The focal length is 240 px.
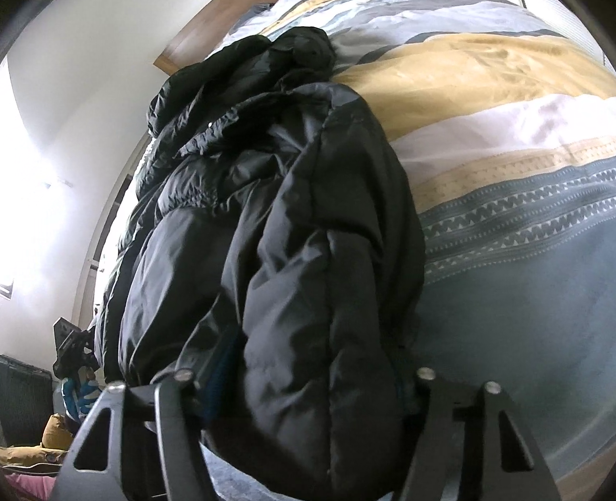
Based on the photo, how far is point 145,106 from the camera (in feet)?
5.31

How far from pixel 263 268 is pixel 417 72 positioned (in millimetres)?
252

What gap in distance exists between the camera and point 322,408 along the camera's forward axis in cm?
6.3

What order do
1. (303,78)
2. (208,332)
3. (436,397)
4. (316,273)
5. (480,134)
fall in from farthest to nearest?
(303,78)
(480,134)
(208,332)
(316,273)
(436,397)

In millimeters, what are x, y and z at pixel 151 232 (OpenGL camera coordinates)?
(-170, 22, -226)

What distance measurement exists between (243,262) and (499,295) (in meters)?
0.14

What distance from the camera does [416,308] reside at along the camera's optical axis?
4.81 inches

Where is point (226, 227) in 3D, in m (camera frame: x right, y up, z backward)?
(-0.059, 0.017, -0.171)

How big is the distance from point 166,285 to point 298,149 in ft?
0.46

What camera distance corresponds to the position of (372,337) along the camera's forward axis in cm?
8.1

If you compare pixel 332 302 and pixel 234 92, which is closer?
pixel 332 302

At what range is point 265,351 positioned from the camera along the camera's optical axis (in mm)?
82

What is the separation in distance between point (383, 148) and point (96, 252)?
196.8cm

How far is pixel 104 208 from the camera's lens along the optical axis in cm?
136.4

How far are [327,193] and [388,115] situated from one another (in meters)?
0.15

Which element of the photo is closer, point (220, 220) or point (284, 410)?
point (284, 410)

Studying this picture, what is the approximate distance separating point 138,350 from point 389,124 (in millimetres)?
268

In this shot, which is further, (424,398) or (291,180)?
(291,180)

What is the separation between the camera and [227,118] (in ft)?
0.65

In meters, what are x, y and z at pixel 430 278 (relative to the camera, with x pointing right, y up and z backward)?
(0.069, -0.015, -0.125)

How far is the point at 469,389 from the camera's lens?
63mm

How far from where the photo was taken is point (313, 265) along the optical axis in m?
0.09

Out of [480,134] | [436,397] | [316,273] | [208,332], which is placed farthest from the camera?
[480,134]
